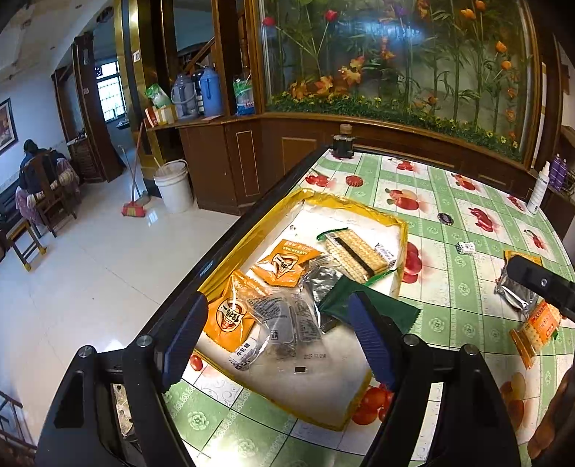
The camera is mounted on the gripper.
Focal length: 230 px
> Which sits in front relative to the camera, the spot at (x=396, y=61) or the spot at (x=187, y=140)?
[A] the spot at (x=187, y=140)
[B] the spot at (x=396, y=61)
B
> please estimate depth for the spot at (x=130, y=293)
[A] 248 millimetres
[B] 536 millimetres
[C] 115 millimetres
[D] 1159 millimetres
D
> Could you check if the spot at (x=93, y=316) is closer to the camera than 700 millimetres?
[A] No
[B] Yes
A
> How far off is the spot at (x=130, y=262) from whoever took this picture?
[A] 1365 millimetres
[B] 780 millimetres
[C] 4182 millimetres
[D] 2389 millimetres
A
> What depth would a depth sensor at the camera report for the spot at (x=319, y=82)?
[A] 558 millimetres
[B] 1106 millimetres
B
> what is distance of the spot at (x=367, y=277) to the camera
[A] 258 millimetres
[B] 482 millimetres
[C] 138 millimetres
A
